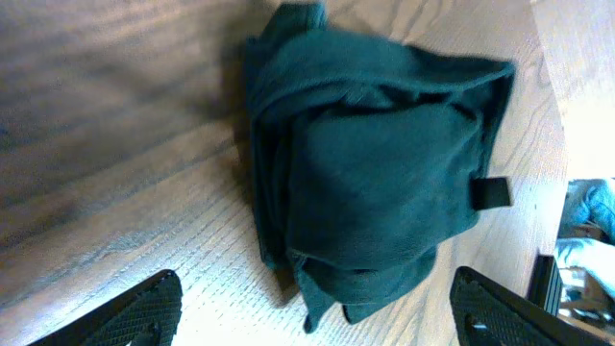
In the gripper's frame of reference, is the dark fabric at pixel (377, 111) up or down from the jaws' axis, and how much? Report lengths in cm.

Up: 3.7cm.

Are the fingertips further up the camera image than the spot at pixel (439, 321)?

Yes.

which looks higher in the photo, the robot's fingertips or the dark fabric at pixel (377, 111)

The dark fabric at pixel (377, 111).

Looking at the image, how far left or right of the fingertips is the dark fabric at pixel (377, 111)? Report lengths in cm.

Right: 2.9cm.

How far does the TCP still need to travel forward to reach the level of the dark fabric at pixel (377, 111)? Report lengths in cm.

~6.1cm.

